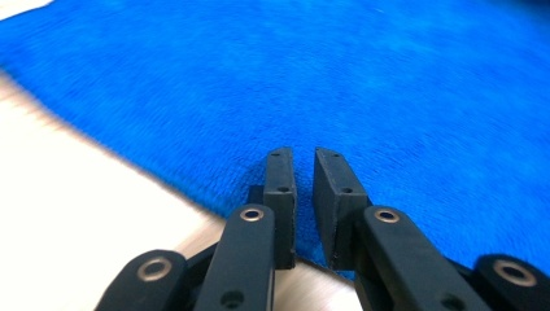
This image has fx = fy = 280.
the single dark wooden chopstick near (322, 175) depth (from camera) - not found
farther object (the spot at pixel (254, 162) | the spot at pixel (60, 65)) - the spot at pixel (60, 65)
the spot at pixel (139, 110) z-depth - 15 cm
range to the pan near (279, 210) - no pan visible
